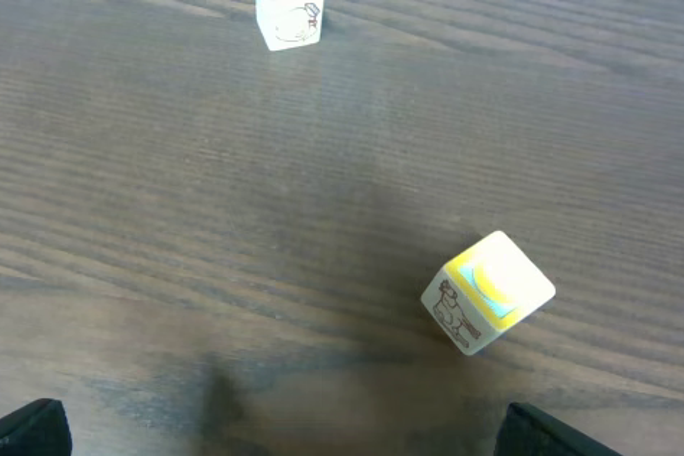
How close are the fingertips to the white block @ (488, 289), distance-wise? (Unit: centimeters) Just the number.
10.3
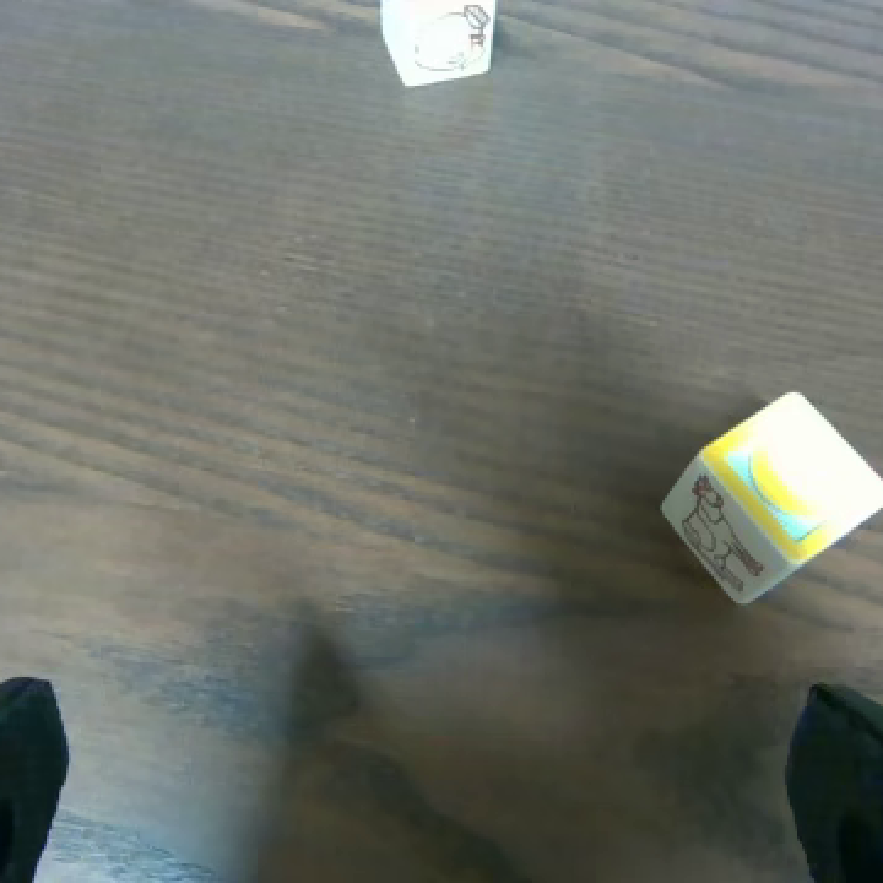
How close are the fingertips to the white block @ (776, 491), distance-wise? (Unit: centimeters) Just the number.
10.3
